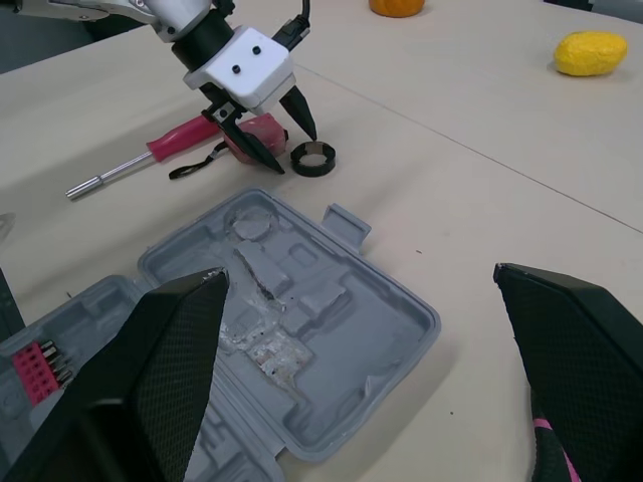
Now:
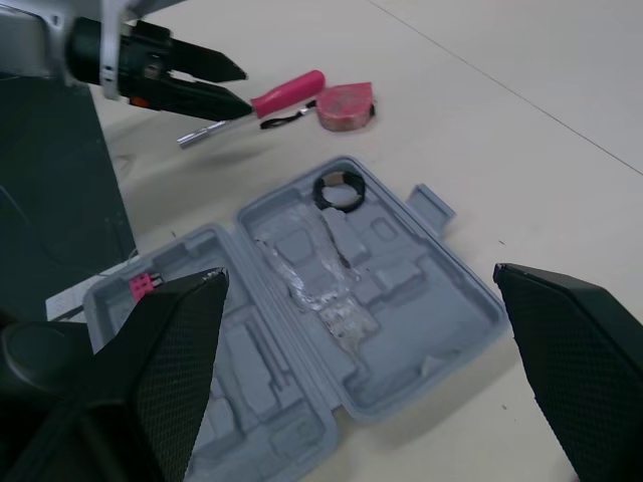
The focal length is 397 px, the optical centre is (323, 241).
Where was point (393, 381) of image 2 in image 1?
[337, 409]
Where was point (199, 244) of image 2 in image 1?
[100, 300]
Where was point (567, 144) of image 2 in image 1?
[458, 155]
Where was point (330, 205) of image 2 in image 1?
[243, 238]
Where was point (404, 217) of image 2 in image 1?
[321, 239]
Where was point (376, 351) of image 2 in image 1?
[314, 382]
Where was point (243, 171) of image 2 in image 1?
[145, 217]
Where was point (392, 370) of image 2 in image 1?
[334, 398]
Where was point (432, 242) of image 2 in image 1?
[353, 259]
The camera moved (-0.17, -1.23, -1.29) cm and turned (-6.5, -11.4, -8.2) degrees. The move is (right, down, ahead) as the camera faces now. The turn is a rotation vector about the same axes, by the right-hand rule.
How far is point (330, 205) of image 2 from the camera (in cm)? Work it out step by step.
In image 1: (243, 238)
Lens distortion: small
With the camera's turn undone = (243, 238) rotated by (6.5, 11.4, 8.2) degrees = (327, 188)
Disparity in y = 188 − 205 = -17 px
Pixels from centre = 188 − 241 = -53 px
Depth = (focal length × move down − pixels from centre × move ahead) / disparity = (397 × (-1.23) − (-53) × (-1.29)) / (-17) = (-488.31 − 68.37) / (-17) = -556.68 / (-17) = 32.7 cm
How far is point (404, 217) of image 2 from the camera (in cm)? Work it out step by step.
In image 1: (321, 239)
Lens distortion: small
With the camera's turn undone = (321, 239) rotated by (6.5, 11.4, 8.2) degrees = (405, 199)
Disparity in y = 199 − 217 = -18 px
Pixels from centre = 199 − 241 = -42 px
Depth = (focal length × move down − pixels from centre × move ahead) / disparity = (397 × (-1.23) − (-42) × (-1.29)) / (-18) = (-488.31 − 54.18) / (-18) = -542.49 / (-18) = 30.1 cm
